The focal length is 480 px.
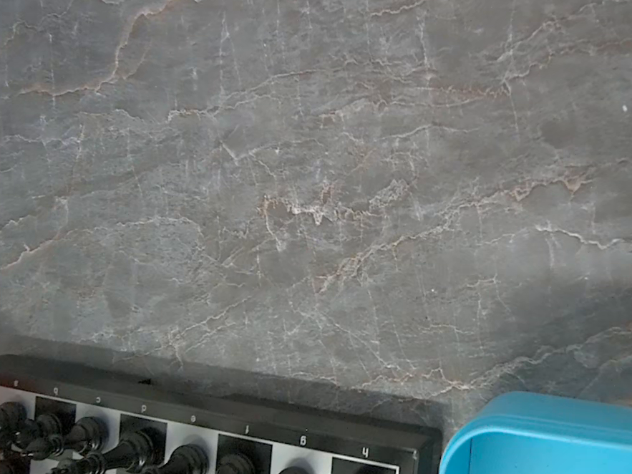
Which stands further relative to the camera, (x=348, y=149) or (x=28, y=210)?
(x=28, y=210)

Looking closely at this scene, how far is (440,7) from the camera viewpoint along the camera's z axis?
23.1cm

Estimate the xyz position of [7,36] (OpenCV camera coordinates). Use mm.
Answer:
(-184, -115, 385)

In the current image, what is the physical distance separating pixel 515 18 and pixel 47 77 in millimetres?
286

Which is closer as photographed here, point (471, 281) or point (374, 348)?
point (471, 281)

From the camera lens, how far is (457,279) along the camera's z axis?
211 millimetres

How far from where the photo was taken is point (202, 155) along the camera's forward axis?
0.294 metres

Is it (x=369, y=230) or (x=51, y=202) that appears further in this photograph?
(x=51, y=202)

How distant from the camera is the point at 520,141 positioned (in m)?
0.203

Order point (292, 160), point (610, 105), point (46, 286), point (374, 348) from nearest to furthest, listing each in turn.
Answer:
1. point (610, 105)
2. point (374, 348)
3. point (292, 160)
4. point (46, 286)

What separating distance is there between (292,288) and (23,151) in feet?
0.687

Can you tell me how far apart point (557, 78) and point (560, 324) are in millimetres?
100

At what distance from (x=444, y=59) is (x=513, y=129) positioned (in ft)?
0.154

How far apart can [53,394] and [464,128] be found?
0.262 metres

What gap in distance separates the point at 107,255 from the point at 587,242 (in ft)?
0.877

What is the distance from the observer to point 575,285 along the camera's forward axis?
0.601ft

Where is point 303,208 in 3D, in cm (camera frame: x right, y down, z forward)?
(-0.4, -1.3, 25.7)

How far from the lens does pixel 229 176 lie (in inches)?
11.14

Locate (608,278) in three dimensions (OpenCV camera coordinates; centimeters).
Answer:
(12.0, 1.5, 17.6)

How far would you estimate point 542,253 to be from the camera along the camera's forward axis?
19.2 cm

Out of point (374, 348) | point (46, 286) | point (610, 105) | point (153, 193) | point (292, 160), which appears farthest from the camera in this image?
point (46, 286)

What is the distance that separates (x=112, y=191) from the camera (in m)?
0.325

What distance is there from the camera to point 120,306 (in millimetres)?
313
